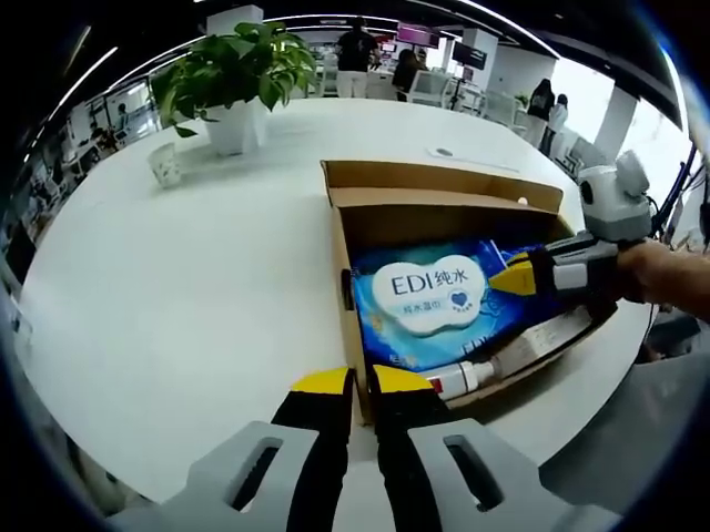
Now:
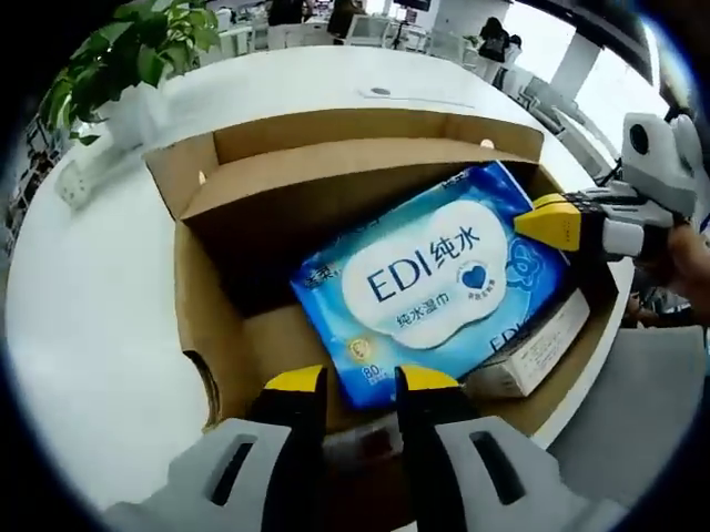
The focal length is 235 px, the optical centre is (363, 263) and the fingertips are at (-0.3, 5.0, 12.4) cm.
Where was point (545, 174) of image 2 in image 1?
[561, 221]
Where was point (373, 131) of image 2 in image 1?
[437, 183]
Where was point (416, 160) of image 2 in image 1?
[465, 203]
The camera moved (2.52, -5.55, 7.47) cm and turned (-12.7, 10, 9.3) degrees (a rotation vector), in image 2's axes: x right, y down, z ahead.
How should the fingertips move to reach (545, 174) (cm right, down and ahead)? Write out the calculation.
In image 1: (561, 221)
Lens distortion: too large to triangulate
Depth by eye ≈ 16.5 cm
Right of the camera ≈ 17.8 cm
Down from the camera ≈ -8.7 cm
Offset = (right, down, depth) − fingertips = (17.8, -8.7, 16.5) − (-0.3, 5.0, 12.4) = (18.1, -13.7, 4.1) cm
Between the fingers? no
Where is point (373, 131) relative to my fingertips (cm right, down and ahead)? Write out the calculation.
In image 1: (437, 183)
Lens distortion: too large to triangulate
Depth by eye ≈ 24.2 cm
Right of the camera ≈ 1.2 cm
Down from the camera ≈ -15.4 cm
Offset = (right, down, depth) − fingertips = (1.2, -15.4, 24.2) − (-0.3, 5.0, 12.4) = (1.5, -20.4, 11.8) cm
Between the fingers? no
